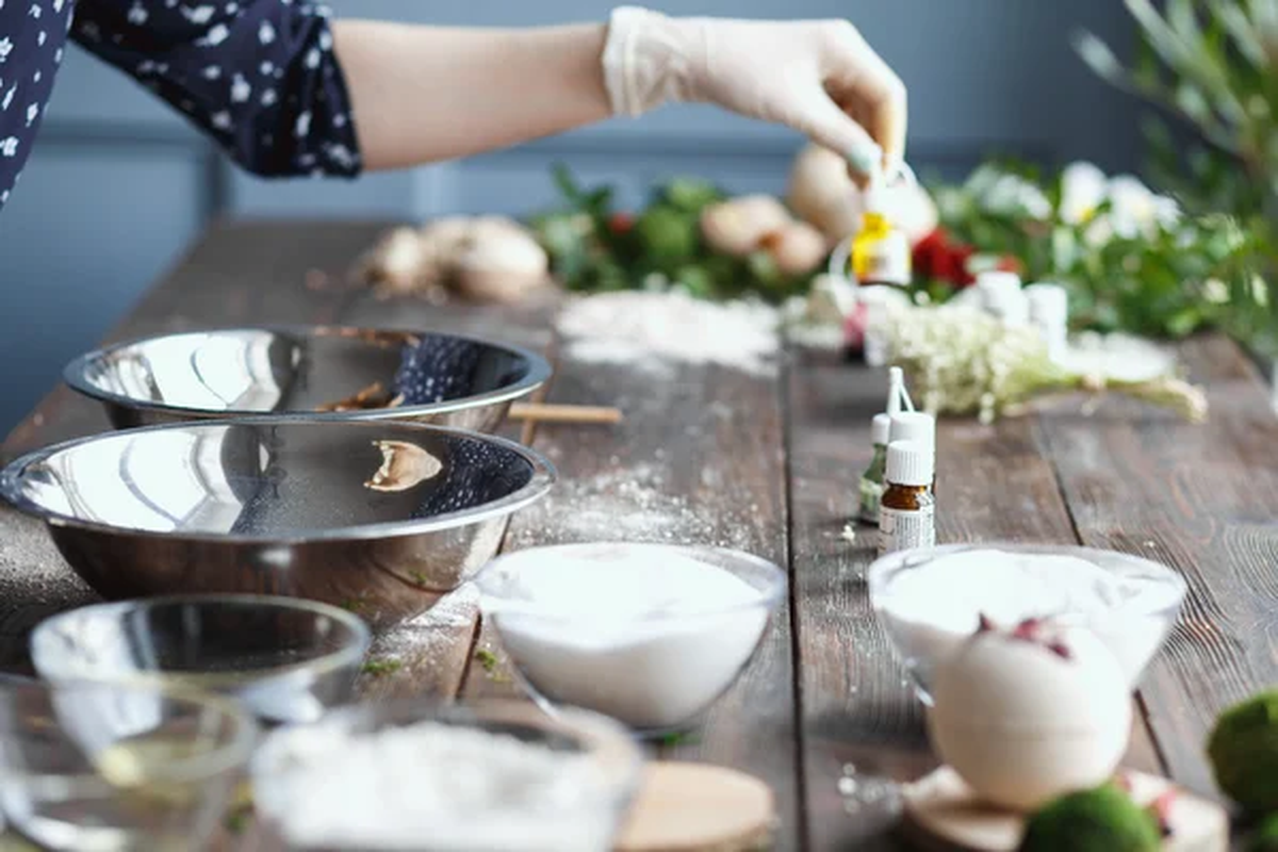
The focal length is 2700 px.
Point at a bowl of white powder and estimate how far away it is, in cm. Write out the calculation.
Pixel: (1019, 595)
Edge pixels: (870, 599), (1183, 599)
Apparent size = 1183 - 870 = 313 px
Actual size ≈ 14.6 cm
Depth = focal length * actual size / apparent size = 2700 * 14.6 / 313 = 125.9 cm
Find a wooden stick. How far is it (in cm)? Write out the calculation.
Pixel: (565, 414)
Edge pixels: (510, 412), (620, 416)
Apparent size = sqrt((620 - 510)^2 + (416 - 412)^2) = 110 px
Actual size ≈ 7.6 cm
Depth = focal length * actual size / apparent size = 2700 * 7.6 / 110 = 186.5 cm
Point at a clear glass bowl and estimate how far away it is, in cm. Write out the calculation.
Pixel: (211, 650)
Edge pixels: (33, 637), (361, 659)
Apparent size = sqrt((361 - 33)^2 + (659 - 637)^2) = 329 px
Actual size ≈ 14.3 cm
Depth = focal length * actual size / apparent size = 2700 * 14.3 / 329 = 117.4 cm
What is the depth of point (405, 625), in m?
1.35
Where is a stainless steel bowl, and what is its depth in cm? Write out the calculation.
Pixel: (307, 375)
Edge pixels: (64, 375), (546, 375)
Apparent size = 546 - 64 = 482 px
Actual size ≈ 30.0 cm
Depth = focal length * actual size / apparent size = 2700 * 30.0 / 482 = 168.0 cm
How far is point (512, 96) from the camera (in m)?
1.89
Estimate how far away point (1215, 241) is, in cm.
227.7
